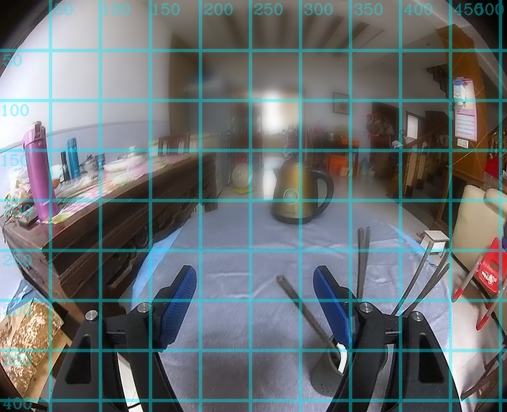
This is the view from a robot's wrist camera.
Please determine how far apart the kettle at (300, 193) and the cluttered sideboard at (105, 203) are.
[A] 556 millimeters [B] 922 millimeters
A
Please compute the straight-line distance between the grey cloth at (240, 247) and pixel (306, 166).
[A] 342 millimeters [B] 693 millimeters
A
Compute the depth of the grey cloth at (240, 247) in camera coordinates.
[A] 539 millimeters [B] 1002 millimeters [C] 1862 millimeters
A
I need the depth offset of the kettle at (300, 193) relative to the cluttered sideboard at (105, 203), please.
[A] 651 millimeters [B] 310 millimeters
B
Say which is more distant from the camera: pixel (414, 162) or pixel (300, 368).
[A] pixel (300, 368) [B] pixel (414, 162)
B
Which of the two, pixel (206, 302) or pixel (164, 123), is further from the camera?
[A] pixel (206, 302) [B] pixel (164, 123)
B
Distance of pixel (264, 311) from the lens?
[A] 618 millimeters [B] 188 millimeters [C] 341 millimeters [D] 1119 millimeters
C
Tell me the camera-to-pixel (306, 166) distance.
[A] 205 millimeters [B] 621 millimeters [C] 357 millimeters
B
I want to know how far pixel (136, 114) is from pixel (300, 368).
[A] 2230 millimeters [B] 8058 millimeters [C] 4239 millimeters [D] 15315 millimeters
A
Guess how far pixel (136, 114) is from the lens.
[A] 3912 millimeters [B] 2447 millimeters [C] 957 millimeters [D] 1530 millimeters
D
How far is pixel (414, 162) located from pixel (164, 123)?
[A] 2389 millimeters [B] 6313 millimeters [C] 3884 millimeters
C
